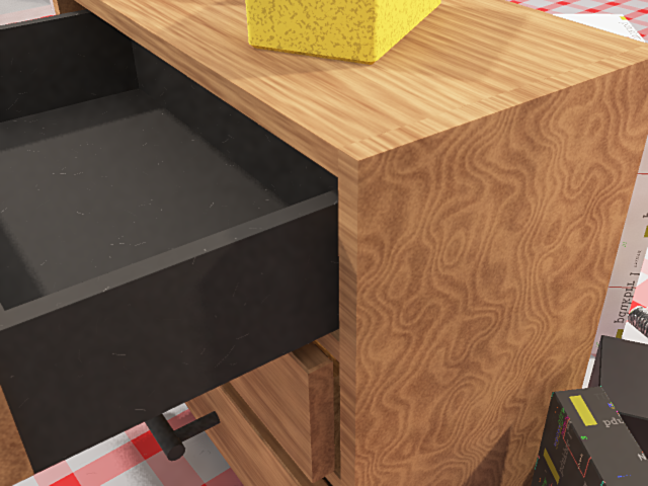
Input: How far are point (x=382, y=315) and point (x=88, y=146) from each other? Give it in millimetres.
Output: 229mm
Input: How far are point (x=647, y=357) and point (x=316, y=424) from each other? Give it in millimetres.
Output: 240mm
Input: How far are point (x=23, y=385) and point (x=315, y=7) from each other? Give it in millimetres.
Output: 175mm
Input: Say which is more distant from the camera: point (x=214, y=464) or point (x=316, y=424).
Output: point (x=214, y=464)
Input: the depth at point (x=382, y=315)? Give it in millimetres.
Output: 262mm
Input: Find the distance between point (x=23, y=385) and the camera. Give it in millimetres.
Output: 208mm
